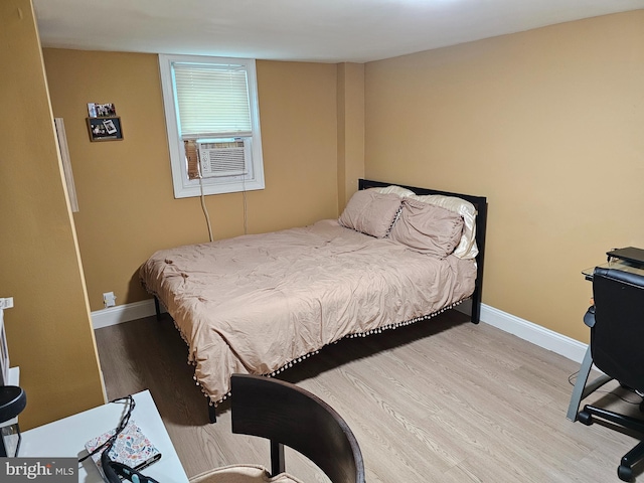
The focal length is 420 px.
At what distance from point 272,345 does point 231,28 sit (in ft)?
6.12

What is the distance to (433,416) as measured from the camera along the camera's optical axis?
2.33 m

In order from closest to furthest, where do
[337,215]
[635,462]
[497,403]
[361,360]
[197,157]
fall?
[635,462], [497,403], [361,360], [197,157], [337,215]

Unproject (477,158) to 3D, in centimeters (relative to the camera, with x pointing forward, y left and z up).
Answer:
(323, -119, 64)

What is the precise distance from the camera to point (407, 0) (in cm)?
198

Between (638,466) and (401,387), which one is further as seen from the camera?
(401,387)

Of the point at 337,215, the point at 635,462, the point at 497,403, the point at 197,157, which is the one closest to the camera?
the point at 635,462

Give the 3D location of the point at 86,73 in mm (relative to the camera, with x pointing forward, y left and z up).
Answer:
(3111, 1741, 1236)

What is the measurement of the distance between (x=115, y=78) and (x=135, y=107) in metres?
0.24

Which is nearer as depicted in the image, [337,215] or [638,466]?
[638,466]

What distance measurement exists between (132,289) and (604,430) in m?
3.42

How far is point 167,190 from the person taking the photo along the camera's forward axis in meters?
3.57

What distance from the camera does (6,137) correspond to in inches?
57.4

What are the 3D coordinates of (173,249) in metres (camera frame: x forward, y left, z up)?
(3.50, 1.23, -0.06)

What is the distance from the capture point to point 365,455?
2.07 metres

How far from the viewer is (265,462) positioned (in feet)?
6.73

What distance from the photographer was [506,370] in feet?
8.93

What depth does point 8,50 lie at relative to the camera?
142cm

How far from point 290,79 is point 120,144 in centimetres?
162

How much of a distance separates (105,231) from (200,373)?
1800mm

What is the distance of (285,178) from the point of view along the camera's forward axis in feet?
13.5

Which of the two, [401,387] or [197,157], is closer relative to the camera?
[401,387]

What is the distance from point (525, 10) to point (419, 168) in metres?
1.64
